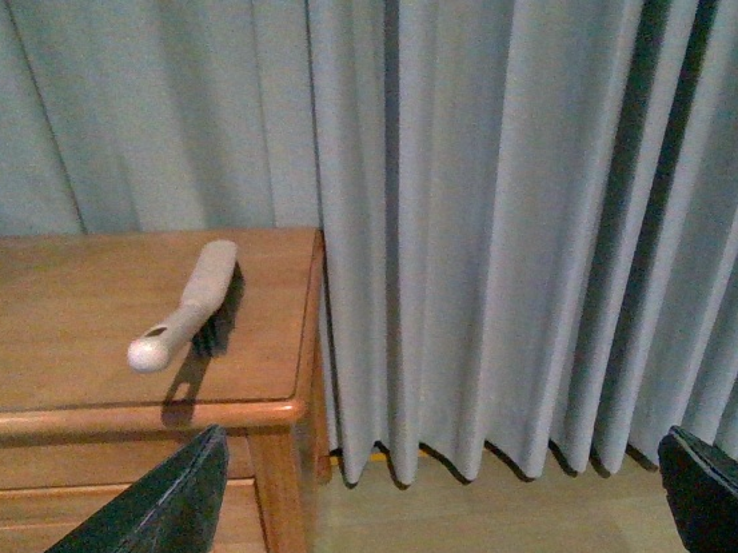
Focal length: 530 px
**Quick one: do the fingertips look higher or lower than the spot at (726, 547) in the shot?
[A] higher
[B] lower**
[A] higher

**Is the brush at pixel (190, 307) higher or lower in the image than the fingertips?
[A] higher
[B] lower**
[A] higher

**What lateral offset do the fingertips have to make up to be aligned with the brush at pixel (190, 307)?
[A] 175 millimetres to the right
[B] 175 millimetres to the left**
[B] 175 millimetres to the left

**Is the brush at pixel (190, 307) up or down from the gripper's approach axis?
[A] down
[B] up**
[A] down

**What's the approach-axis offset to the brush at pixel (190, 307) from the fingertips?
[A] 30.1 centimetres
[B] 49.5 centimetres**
[A] 30.1 centimetres

